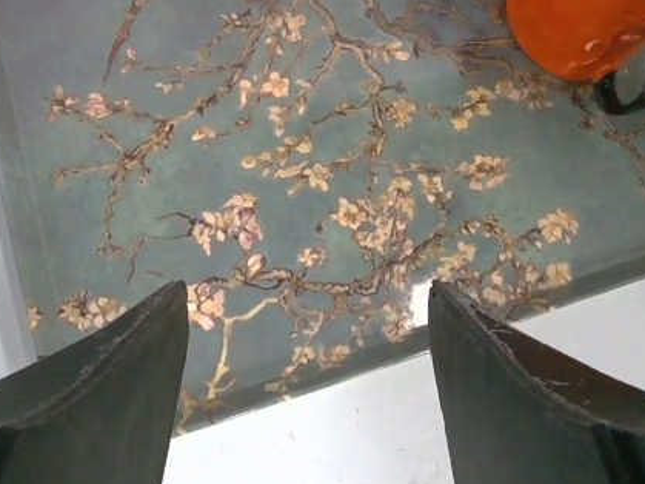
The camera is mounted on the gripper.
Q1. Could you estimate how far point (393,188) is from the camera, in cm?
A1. Somewhere near 33.9 centimetres.

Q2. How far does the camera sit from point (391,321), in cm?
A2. Somewhere near 32.6 centimetres.

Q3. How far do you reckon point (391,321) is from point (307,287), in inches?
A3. I'd say 1.9 inches.

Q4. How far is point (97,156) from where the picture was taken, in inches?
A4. 12.3 inches, roughly.

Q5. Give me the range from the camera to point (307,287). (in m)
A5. It's about 0.320 metres away.

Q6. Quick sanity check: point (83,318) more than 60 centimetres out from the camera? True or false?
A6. false

